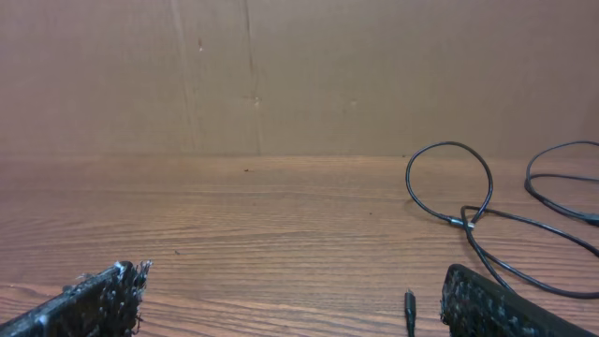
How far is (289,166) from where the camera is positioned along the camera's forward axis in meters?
0.60

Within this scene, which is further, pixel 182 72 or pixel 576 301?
pixel 182 72

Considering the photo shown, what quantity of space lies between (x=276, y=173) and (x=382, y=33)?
31.3 centimetres

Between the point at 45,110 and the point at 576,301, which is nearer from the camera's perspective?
the point at 576,301

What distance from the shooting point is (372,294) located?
1.024 feet

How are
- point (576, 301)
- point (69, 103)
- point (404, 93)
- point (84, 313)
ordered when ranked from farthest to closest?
point (69, 103) > point (404, 93) > point (576, 301) > point (84, 313)

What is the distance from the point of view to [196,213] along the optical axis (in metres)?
0.46

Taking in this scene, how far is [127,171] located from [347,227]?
1.528 feet

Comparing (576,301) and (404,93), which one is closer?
(576,301)

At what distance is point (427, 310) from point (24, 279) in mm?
452

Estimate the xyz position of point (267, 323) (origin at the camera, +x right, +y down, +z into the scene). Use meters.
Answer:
(-0.028, 0.149, 0.288)

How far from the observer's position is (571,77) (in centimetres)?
51.7

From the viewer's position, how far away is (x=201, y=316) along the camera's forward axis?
0.30 metres

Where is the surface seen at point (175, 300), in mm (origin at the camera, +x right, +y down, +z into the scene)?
(-127, 141, 317)

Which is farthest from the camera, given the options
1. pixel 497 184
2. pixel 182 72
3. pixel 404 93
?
pixel 182 72

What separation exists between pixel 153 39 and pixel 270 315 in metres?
0.55

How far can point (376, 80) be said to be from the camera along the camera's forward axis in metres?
0.56

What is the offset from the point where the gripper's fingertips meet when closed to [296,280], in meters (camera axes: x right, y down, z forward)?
(-0.001, 0.090, 0.240)

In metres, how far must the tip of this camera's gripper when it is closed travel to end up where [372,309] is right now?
0.24

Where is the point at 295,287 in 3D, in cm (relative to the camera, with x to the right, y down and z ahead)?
(-0.2, 13.0, 32.5)

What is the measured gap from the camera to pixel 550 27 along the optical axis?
1.612 ft

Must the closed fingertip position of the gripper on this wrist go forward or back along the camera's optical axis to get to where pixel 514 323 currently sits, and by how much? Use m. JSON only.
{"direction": "back", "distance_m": 0.028}

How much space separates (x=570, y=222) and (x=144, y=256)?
0.56 m

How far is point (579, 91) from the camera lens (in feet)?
1.72

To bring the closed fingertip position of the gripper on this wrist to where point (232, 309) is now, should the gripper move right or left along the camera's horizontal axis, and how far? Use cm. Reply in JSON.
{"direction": "left", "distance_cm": 6.5}

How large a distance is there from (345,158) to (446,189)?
199mm

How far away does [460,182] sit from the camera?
0.51m
